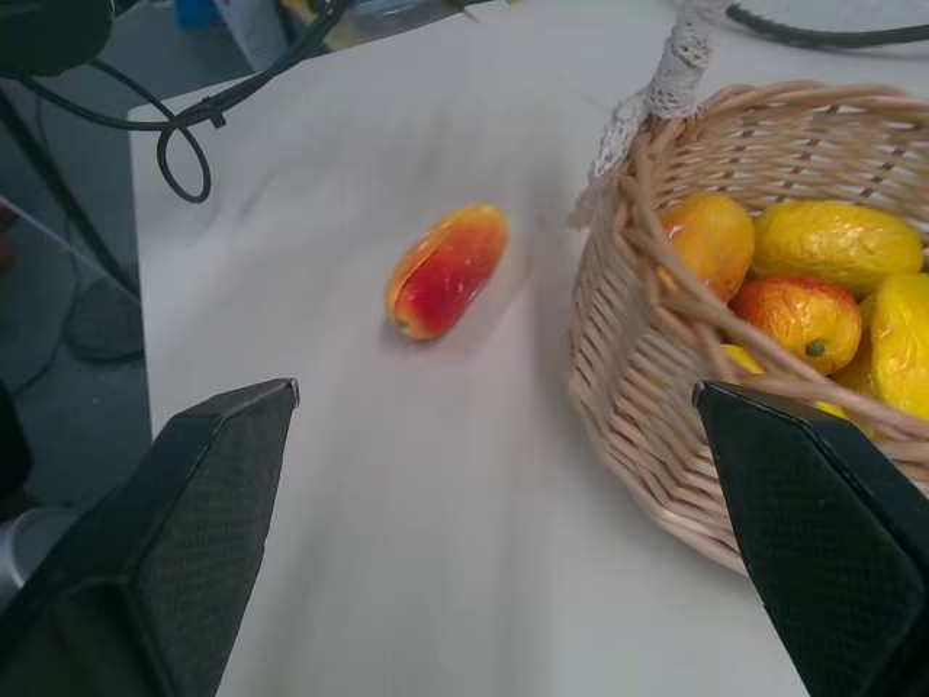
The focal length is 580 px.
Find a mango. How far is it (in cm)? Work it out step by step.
Position in the image: (437, 279)
Edges: (415, 245), (477, 291)
Size in pixels = sqrt((477 - 415)^2 + (291 - 245)^2) = 77 px
Physical size: about 4.2 cm
Depth = focal length * physical size / size in pixels = 580 * 4.2 / 77 = 31.6 cm
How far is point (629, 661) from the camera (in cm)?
21.1
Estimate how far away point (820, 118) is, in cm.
26.6
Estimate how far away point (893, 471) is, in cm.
6.7
